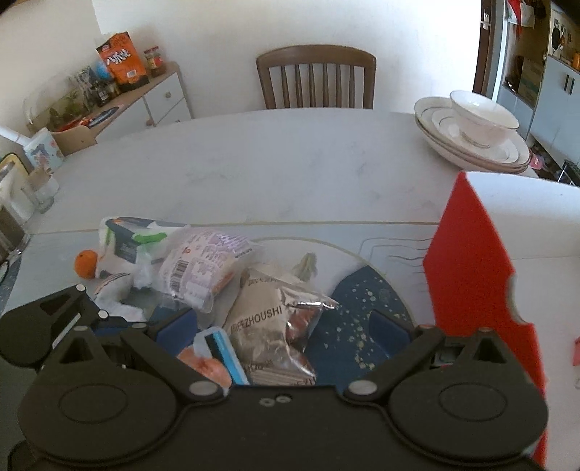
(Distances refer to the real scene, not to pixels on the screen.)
The direct distance between the spot at pixel 373,278 and the spot at pixel 182,236 works out to eighteen centimetres.
The direct distance between the spot at pixel 440,73 and the spot at pixel 291,288 works out to one hundred fifteen centimetres.
The direct distance between the spot at pixel 110,58 and the spot at pixel 235,91 works out to fifty-seven centimetres.
The camera sees the spot at pixel 182,236 at a depth of twenty-four centimetres.
Checking the spot at pixel 291,288 against the spot at pixel 110,58, the farther from the camera turns out to be the spot at pixel 110,58.
